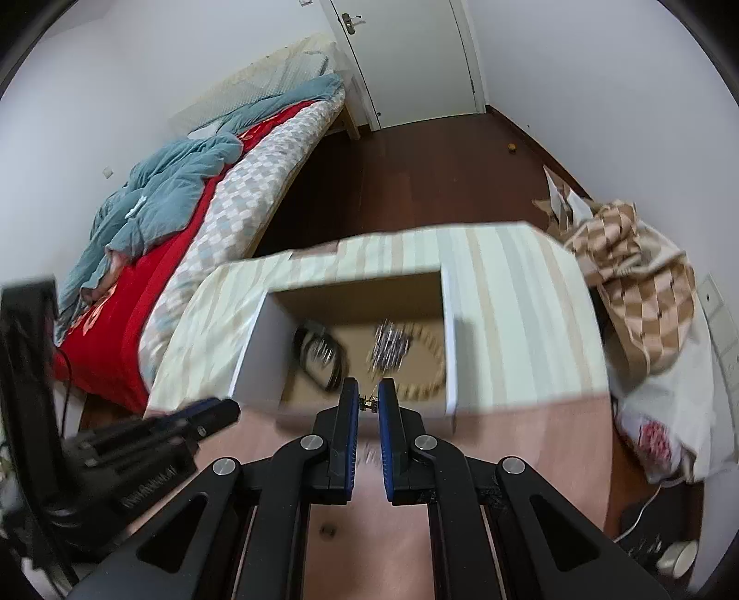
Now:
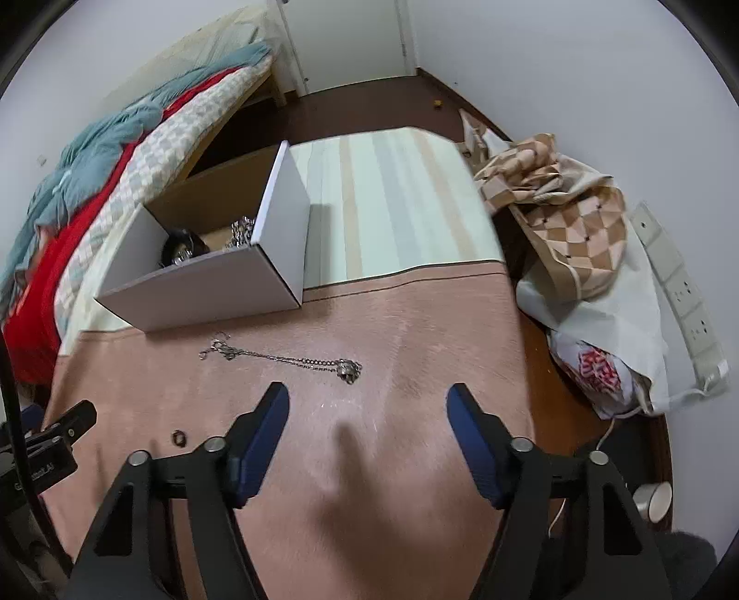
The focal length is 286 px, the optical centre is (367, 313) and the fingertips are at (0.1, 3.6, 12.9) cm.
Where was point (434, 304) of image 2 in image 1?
[561, 432]
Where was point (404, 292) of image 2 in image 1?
[540, 422]
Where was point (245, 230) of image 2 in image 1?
[389, 341]
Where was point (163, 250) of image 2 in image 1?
[293, 345]
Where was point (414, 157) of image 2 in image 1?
[543, 273]
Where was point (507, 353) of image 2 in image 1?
[603, 470]
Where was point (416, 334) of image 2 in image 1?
[547, 457]
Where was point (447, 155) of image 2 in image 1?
[571, 272]
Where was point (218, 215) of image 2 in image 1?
[352, 312]
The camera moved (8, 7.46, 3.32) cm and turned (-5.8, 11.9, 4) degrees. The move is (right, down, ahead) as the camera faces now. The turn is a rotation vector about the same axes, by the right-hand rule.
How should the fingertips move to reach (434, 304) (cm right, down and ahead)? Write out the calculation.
Match in image 1: (561, 432)
Lens distortion: too large to triangulate
Depth ≈ 18.4 cm
Right of the camera = (x - centre x) × depth / focal length = (434 - 367) × 18.4 / 286 = 4.3 cm
Down from the camera = (y - centre y) × depth / focal length = (304 - 313) × 18.4 / 286 = -0.6 cm
Offset = (right, down, depth) - fingertips = (4.3, -0.6, 18.4) - (0.1, 3.6, 12.9) = (4.2, -4.2, 5.5) cm
Would closing now pinch that exact spot? no
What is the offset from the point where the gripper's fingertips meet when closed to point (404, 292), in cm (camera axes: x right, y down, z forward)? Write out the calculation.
Match in image 1: (540, 422)
Lens distortion: too large to triangulate
Depth ≈ 19.2 cm
Right of the camera = (x - centre x) × depth / focal length = (404 - 367) × 19.2 / 286 = 2.5 cm
Down from the camera = (y - centre y) × depth / focal length = (292 - 313) × 19.2 / 286 = -1.4 cm
Offset = (right, down, depth) - fingertips = (2.5, -1.4, 19.2) - (0.1, 3.6, 12.9) = (2.4, -5.0, 6.3) cm
Would closing now pinch that exact spot? no
